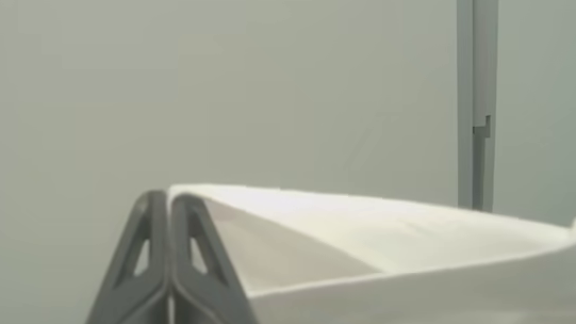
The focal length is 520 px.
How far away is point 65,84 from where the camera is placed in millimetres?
581

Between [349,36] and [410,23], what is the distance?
9.2 cm

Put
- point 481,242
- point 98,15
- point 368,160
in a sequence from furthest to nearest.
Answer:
1. point 368,160
2. point 98,15
3. point 481,242

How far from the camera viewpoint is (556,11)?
852 millimetres

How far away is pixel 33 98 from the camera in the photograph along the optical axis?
56.8 cm

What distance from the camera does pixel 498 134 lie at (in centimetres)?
86.3

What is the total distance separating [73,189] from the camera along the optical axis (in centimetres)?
61.1

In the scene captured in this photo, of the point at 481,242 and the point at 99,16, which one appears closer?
the point at 481,242

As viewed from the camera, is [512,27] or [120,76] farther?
[512,27]

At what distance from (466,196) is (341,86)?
11.02 inches

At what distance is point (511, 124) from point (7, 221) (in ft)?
2.41

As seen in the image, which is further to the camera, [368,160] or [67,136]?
[368,160]

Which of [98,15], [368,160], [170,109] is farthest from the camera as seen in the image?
[368,160]

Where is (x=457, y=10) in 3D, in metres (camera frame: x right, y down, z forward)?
(0.227, -0.209, 0.784)

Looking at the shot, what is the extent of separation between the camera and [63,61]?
574mm

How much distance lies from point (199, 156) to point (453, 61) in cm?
38.8

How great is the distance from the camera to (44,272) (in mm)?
617

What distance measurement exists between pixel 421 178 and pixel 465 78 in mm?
156

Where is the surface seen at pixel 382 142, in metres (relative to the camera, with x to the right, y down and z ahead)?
(0.128, -0.027, 0.780)

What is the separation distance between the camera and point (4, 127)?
1.842 ft

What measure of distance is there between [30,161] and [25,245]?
10.8cm

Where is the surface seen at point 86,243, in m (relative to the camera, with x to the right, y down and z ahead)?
(-0.254, 0.104, 0.632)

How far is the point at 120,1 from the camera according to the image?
0.59 metres
